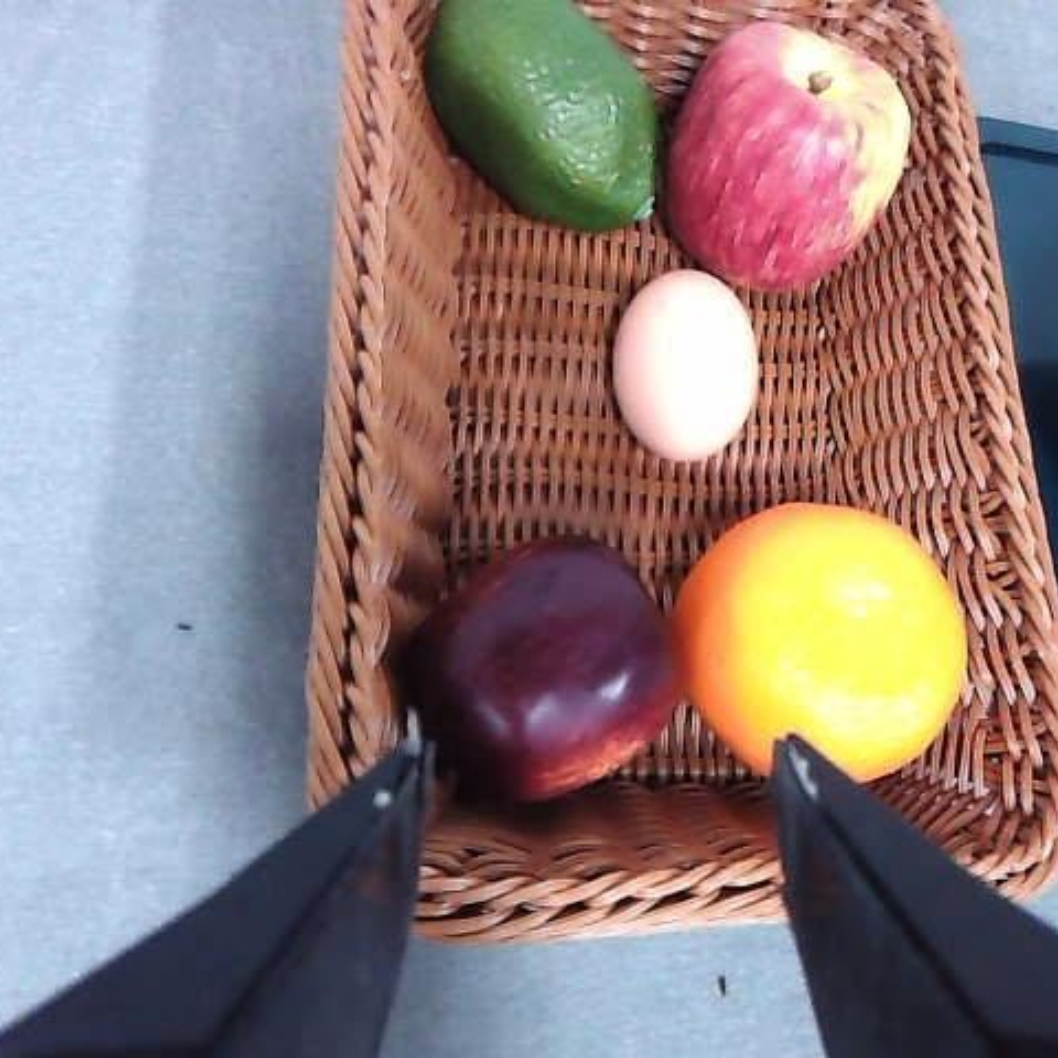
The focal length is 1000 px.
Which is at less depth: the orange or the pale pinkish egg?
The orange.
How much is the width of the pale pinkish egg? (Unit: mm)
43 mm.
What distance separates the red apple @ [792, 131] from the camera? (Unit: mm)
282 mm.
